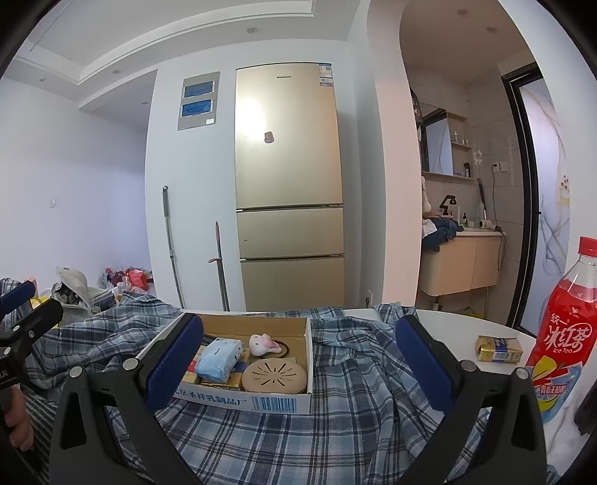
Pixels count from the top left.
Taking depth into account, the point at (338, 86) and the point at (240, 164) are 113 cm apart.
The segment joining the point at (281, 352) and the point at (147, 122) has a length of 376 cm.
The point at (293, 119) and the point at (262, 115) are 16 cm apart.
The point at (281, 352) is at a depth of 35 cm.
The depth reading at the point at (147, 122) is 252 cm.
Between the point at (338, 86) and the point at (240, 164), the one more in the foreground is the point at (240, 164).
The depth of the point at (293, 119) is 102 cm.
